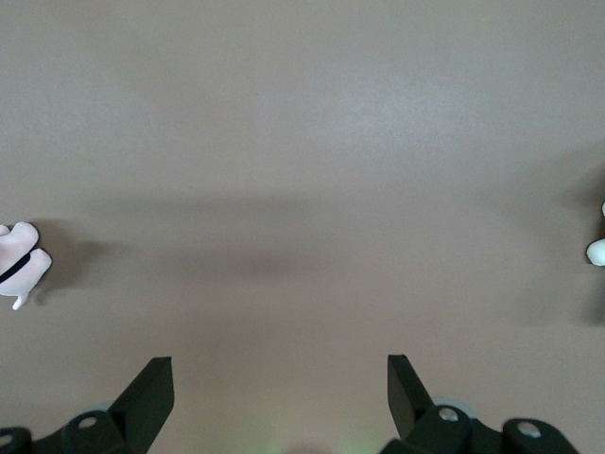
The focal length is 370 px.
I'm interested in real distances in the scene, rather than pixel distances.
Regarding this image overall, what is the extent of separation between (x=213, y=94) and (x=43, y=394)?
64.6cm

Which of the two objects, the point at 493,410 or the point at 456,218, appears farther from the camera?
the point at 493,410

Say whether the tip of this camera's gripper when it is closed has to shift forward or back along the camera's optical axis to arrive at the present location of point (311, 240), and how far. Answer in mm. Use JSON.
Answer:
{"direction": "forward", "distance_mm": 430}

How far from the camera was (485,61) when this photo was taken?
52.2 cm

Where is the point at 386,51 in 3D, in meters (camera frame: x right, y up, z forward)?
(0.118, 0.257, 0.528)

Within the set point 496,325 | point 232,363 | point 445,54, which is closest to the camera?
point 445,54

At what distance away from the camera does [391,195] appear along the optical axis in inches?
22.44

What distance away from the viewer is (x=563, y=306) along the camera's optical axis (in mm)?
589

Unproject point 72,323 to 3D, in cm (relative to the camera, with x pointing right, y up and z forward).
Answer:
(-42.0, -17.2, 65.5)

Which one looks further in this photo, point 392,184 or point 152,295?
point 152,295

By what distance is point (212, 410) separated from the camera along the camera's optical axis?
26.51 inches

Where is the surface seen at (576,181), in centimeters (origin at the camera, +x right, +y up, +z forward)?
(41.0, 7.2, 54.7)

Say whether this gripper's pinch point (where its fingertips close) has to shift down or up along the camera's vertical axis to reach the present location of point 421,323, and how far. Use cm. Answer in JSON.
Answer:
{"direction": "down", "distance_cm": 9.8}

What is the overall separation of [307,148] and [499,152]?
0.289 m

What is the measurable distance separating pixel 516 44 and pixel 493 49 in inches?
1.24

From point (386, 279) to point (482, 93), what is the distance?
31.6 cm

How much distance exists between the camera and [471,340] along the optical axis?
0.611 meters

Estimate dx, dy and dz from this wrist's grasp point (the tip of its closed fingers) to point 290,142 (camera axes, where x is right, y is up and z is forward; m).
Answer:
(-0.011, 0.192, 0.400)

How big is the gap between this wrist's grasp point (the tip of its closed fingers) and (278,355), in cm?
50.5

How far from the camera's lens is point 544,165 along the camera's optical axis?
545 millimetres

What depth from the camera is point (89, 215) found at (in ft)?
2.000

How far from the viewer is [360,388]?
2.109 ft

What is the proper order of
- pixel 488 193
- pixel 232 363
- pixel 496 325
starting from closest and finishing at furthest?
pixel 488 193
pixel 496 325
pixel 232 363

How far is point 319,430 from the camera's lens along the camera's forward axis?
2.188 feet

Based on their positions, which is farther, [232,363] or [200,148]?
[232,363]

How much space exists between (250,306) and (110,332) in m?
0.266

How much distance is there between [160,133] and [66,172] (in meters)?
0.175
